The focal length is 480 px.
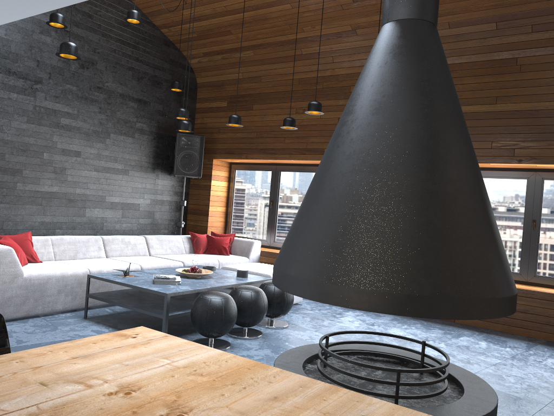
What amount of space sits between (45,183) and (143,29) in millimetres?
2846

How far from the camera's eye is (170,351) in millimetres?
1624

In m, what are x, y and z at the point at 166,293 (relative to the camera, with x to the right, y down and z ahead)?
(-0.93, 0.73, 4.07)

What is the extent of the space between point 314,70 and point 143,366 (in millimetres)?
6266

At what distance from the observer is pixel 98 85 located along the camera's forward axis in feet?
22.4

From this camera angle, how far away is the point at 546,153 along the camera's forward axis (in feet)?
17.7

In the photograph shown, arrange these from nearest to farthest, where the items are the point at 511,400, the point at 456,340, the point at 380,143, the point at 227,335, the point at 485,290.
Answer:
the point at 485,290, the point at 380,143, the point at 511,400, the point at 227,335, the point at 456,340

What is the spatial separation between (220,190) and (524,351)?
17.3 feet

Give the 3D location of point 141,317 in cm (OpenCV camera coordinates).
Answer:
(-138, 113, 488)

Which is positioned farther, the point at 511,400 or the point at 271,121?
the point at 271,121

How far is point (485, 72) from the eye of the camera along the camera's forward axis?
5.80 meters

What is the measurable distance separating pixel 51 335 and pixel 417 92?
11.6 ft

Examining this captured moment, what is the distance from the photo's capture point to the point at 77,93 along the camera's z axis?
21.5ft

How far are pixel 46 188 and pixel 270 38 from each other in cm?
377

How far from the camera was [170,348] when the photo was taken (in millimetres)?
1660

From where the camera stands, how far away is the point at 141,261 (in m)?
5.83

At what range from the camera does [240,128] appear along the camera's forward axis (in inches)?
310

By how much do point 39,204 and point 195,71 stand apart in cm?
356

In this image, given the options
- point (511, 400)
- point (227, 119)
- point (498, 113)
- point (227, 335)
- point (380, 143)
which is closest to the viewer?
point (380, 143)

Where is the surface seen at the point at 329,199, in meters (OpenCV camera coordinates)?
(0.24, -0.04, 2.19)

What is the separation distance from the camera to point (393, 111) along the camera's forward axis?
2.18 metres

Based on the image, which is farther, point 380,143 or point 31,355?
point 380,143
